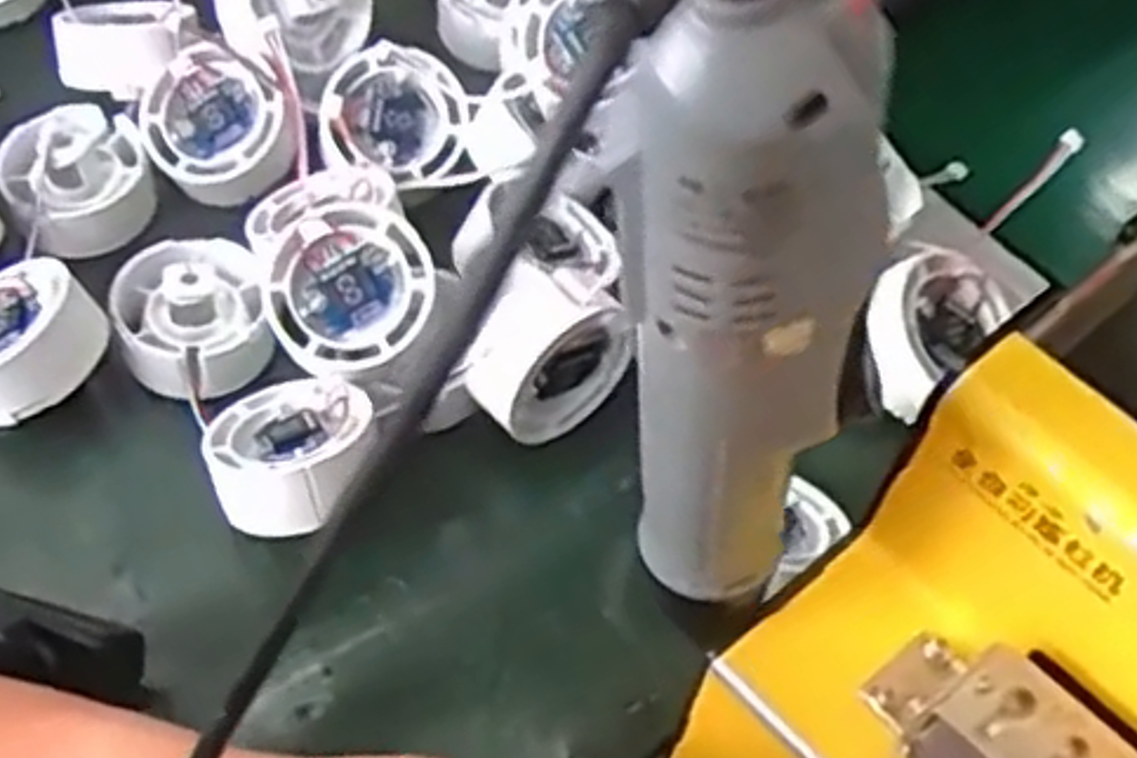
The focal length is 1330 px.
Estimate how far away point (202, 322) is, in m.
0.45
